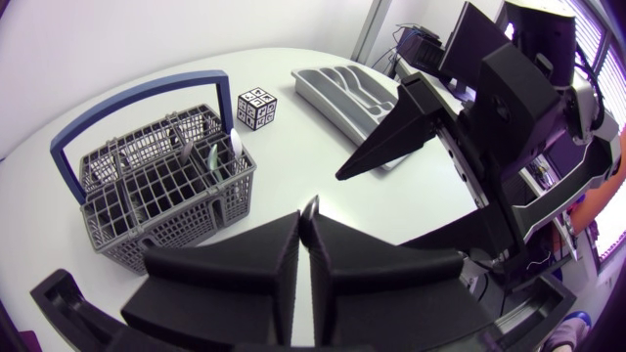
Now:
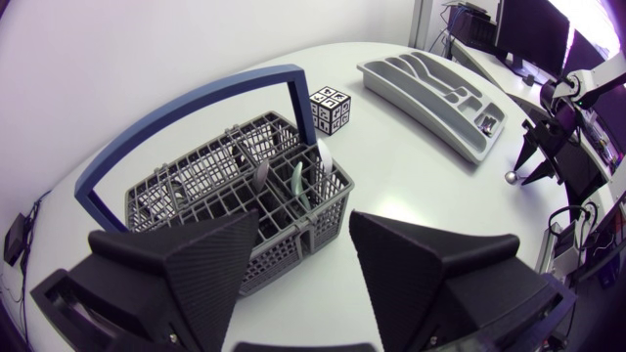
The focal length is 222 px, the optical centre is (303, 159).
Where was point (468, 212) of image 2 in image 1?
[371, 209]
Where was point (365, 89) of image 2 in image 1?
[295, 94]
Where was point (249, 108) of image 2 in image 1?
[189, 99]
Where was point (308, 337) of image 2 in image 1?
hidden
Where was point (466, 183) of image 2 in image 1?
[375, 185]
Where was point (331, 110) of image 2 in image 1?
[257, 109]
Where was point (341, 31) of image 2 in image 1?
[289, 37]
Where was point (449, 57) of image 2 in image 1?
[392, 74]
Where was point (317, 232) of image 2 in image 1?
[227, 204]
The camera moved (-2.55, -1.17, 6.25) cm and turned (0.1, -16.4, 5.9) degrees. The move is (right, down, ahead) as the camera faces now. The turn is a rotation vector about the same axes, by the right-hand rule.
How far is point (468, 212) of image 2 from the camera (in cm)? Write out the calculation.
Same point in image 1: (371, 209)
Lens distortion: too large to triangulate
Depth by eye ~ 28.3 cm
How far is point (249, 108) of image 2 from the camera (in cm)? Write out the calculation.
Same point in image 1: (189, 99)
Lens distortion: too large to triangulate
Depth by eye ~ 48.8 cm
